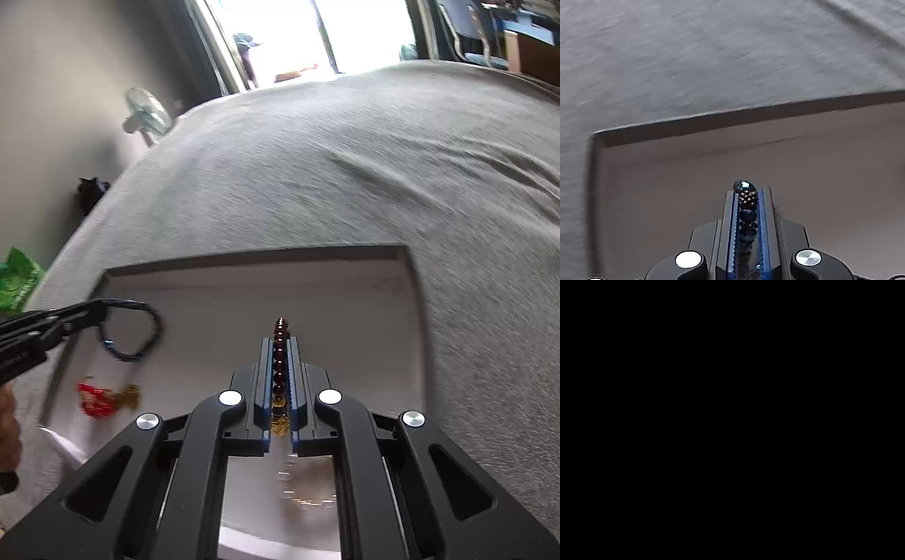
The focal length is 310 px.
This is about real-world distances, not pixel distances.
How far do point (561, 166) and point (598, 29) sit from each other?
0.450 feet

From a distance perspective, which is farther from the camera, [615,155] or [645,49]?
[645,49]

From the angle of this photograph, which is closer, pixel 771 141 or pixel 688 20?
pixel 771 141

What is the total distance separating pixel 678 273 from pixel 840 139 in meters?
0.17

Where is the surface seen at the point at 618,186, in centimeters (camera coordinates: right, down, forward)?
(-6.7, 2.7, 17.0)

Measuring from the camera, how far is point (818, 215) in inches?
7.17

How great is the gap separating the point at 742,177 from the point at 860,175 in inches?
3.33

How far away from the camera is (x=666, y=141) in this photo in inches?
6.72

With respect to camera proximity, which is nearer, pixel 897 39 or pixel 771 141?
pixel 771 141

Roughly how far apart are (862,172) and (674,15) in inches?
8.42

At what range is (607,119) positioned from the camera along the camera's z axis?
7.77 inches

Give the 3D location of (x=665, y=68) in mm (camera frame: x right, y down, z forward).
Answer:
(-52, -55, 230)

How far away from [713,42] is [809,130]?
11.6cm

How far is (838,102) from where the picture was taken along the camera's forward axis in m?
0.20

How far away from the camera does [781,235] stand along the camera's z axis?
92 mm

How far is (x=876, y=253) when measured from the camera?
6.76 inches

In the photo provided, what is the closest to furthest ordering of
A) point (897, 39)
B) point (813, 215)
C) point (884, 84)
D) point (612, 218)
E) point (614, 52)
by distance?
point (612, 218), point (813, 215), point (614, 52), point (884, 84), point (897, 39)

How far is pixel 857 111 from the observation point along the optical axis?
0.685ft

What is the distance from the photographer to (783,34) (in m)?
0.28

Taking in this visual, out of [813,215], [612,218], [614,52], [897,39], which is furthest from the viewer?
[897,39]

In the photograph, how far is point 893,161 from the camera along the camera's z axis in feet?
0.70

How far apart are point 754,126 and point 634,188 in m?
0.08

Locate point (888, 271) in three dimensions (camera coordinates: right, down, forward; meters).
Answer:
(0.097, 0.085, 0.165)
